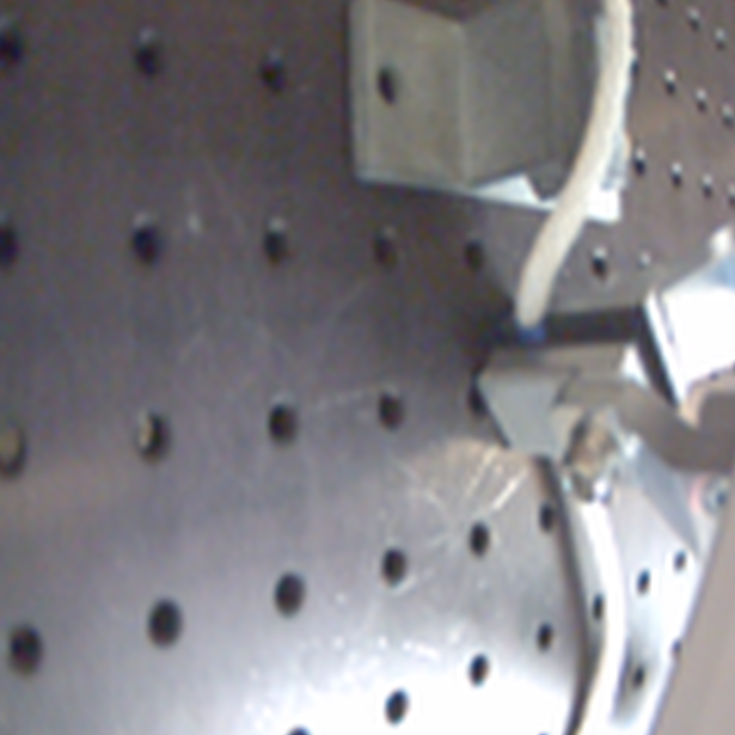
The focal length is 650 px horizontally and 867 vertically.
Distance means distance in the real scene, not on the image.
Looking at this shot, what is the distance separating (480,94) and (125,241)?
0.259ft

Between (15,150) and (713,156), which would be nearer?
(15,150)

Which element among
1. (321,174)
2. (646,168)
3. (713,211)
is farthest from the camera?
(713,211)

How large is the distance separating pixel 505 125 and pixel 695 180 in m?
0.122

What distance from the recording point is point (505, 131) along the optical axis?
0.130m

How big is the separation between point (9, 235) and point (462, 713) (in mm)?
126

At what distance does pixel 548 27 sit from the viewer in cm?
11.9

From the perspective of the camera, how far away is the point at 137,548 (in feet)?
0.341

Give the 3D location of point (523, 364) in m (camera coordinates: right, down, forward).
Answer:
(0.033, -0.001, 0.135)

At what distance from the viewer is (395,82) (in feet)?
0.437

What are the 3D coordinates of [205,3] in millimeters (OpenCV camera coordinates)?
(-30, -51, 109)

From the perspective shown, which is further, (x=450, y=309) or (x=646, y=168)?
(x=646, y=168)

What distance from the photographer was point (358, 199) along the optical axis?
5.06 inches

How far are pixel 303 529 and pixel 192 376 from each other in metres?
0.031

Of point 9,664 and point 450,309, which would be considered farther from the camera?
point 450,309

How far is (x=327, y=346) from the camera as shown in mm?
125

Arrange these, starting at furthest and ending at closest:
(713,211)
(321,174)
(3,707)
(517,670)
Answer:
(713,211) > (517,670) > (321,174) > (3,707)

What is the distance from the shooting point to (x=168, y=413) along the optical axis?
10.7cm

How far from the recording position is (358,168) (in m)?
0.127

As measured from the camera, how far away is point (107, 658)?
100 mm

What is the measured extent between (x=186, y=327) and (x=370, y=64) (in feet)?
0.180

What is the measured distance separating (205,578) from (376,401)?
4.4 centimetres

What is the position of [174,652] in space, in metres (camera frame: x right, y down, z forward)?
(-0.035, 0.038, 0.107)
